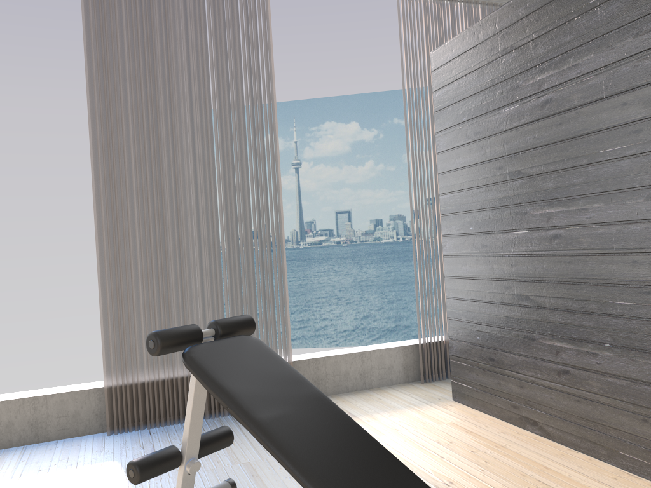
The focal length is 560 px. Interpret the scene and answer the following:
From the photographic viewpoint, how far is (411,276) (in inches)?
1274

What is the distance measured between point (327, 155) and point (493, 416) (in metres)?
30.7

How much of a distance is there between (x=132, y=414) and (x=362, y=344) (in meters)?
30.1

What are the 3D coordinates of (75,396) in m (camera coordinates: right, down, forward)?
(-1.42, 0.86, 3.20)

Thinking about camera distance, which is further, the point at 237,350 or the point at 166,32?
the point at 166,32

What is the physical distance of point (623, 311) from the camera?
2257mm

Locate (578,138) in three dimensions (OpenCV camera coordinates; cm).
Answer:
(109, -46, 243)

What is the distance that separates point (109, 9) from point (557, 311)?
2.94 metres

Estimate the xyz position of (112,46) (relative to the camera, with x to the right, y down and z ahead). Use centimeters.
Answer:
(-122, -114, 325)

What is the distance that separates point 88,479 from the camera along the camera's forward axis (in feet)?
8.41

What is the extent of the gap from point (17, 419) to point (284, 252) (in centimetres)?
177

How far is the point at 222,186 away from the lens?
345 centimetres

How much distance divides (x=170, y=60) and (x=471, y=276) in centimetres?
218

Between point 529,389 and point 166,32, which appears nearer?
point 529,389

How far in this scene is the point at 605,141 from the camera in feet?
7.52

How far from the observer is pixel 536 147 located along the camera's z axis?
267 centimetres

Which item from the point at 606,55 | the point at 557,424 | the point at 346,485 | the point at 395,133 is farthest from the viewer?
the point at 395,133

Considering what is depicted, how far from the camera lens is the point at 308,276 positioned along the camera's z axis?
33335mm

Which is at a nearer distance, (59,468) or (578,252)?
(578,252)

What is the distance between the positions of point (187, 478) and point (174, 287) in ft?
4.75

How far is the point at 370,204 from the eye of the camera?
3272cm

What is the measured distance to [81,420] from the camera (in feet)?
10.5

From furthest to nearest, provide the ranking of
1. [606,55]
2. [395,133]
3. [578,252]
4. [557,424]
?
[395,133], [557,424], [578,252], [606,55]
